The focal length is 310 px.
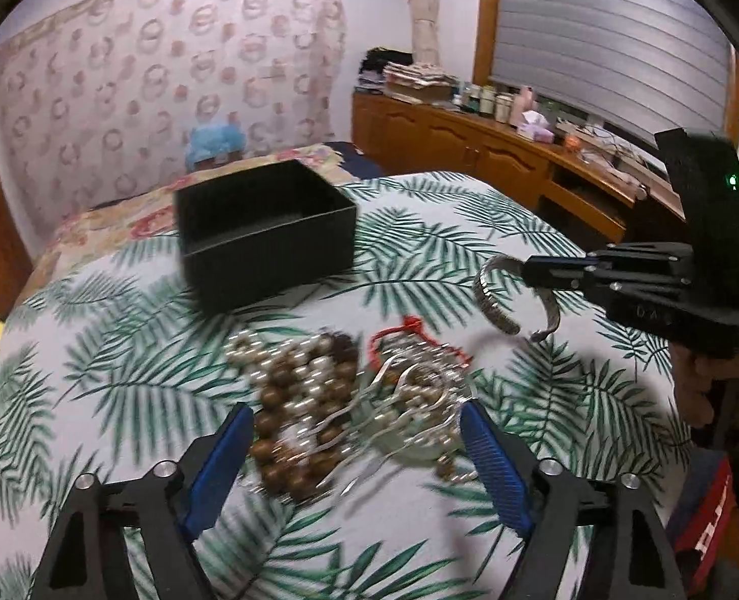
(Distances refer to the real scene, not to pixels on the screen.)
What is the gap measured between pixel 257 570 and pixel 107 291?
0.269 m

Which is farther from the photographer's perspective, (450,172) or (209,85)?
(209,85)

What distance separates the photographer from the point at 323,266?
0.776 feet

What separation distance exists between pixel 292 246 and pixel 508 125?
1.628 metres

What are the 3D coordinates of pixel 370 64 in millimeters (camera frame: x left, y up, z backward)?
(-21, 1640, -1702)

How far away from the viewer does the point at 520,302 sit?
246 millimetres

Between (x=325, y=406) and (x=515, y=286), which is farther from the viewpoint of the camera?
(x=515, y=286)

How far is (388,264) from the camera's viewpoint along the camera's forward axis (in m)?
0.266

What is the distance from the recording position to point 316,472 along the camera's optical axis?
0.421 feet

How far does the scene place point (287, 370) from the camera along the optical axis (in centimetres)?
16.1

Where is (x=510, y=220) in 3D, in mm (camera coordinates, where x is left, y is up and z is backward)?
(-177, 102, -356)

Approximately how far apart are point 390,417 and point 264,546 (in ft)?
0.311

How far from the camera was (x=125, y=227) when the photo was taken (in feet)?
2.840

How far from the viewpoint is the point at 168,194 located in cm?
103.0

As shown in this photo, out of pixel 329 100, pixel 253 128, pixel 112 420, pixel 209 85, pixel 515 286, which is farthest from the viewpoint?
pixel 329 100

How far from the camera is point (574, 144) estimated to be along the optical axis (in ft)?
3.535

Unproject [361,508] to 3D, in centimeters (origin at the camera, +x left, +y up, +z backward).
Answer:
(0.3, -10.1, -12.7)

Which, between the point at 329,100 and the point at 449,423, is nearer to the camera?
the point at 449,423

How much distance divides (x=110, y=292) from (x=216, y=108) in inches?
75.22

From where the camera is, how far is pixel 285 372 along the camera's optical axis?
0.523 feet

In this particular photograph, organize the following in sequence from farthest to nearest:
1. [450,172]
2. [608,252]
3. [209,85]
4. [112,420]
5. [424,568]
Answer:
[209,85], [450,172], [608,252], [112,420], [424,568]

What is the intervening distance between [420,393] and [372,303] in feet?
0.281

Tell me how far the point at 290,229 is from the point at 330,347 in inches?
3.25
